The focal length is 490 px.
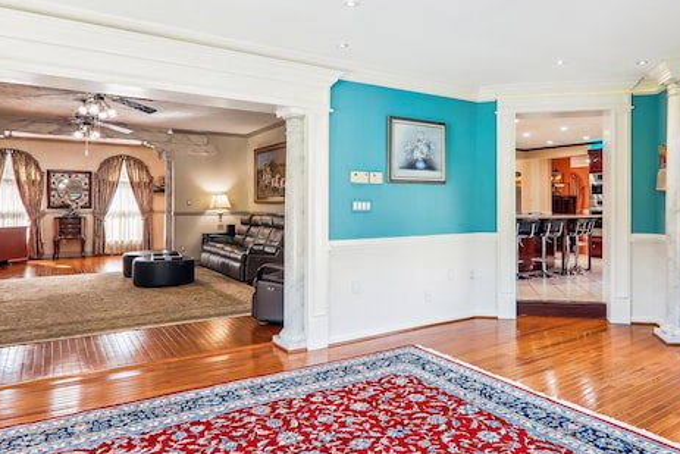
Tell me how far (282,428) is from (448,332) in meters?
2.59

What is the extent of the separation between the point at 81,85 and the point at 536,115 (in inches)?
182

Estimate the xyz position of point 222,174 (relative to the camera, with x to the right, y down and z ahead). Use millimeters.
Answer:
(-2547, -1178, 10988)

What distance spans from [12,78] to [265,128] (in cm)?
667

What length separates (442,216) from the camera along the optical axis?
5.50 meters

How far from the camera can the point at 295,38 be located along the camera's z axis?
398cm

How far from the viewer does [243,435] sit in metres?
2.92

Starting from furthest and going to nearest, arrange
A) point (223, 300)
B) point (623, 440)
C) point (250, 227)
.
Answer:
1. point (250, 227)
2. point (223, 300)
3. point (623, 440)

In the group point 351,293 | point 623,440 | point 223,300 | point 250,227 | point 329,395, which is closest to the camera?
point 623,440

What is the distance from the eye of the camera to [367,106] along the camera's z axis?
493cm

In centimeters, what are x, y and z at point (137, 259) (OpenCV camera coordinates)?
(-315, 49, 805)

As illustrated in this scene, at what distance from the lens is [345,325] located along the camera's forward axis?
4.88 m

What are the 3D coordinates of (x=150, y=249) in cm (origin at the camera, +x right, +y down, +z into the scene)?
(-461, 52, 1254)

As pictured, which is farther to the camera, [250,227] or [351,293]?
[250,227]

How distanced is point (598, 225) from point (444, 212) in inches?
246

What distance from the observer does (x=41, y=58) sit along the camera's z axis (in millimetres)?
3513

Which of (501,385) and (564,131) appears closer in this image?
(501,385)

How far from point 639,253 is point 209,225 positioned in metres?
8.56

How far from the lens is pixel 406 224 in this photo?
5.25 meters

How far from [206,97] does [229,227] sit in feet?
22.3

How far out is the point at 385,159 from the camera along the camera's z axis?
199 inches

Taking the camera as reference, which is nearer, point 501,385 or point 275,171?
point 501,385

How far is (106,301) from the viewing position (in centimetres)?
672
